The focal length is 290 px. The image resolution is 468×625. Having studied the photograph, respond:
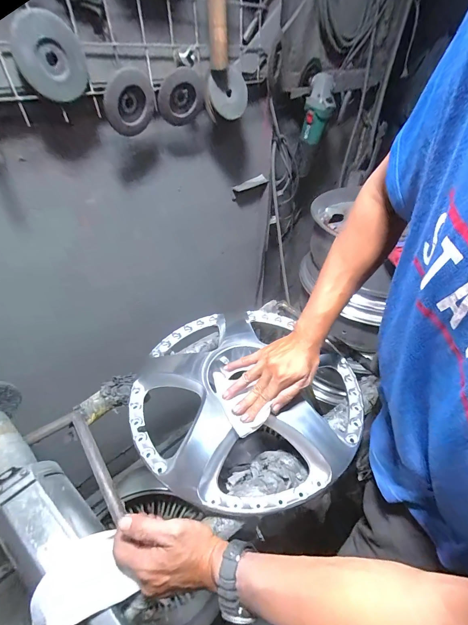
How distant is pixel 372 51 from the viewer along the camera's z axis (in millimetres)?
952

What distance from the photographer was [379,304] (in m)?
0.796

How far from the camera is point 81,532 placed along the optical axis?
0.347 metres

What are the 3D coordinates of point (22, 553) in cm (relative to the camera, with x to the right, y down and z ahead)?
(-25.6, 29.4, 32.7)

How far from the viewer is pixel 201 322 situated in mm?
681

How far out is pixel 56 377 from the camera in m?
0.704

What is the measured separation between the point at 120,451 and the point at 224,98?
3.491ft

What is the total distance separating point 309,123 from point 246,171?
0.723 feet

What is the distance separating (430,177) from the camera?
0.263 meters

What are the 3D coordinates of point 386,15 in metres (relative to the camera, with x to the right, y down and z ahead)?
(0.458, -0.873, 0.923)

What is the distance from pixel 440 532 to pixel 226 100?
0.800 meters

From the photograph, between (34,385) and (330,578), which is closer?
(330,578)

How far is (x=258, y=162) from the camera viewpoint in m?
0.815

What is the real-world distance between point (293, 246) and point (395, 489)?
3.352 feet

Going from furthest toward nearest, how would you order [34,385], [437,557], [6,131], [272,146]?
[272,146], [34,385], [6,131], [437,557]

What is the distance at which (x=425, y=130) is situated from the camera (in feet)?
0.897

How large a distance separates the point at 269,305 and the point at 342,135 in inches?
28.26

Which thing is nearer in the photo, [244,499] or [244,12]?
[244,499]

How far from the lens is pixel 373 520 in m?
0.442

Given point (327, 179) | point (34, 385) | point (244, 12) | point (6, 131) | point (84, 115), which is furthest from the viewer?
point (327, 179)

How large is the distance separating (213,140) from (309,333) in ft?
1.744

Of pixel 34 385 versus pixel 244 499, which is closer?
pixel 244 499

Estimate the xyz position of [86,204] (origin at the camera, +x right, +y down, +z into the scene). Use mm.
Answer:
(-293, -210, 603)
